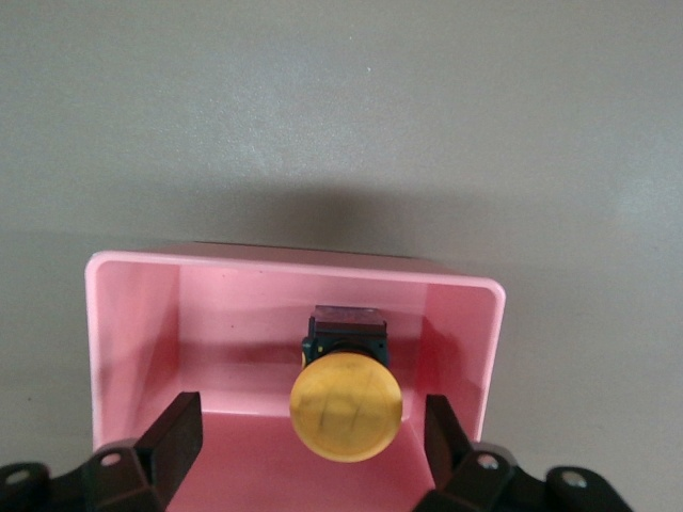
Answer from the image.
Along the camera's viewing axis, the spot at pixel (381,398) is 14.0 centimetres out.
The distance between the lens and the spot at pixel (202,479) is 18.1 centimetres.
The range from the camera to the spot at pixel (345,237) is 21.1 centimetres.
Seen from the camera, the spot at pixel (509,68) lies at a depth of 20.1 centimetres.
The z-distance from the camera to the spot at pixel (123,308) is 15.2 centimetres.
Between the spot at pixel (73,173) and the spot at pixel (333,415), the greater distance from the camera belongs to the spot at pixel (73,173).
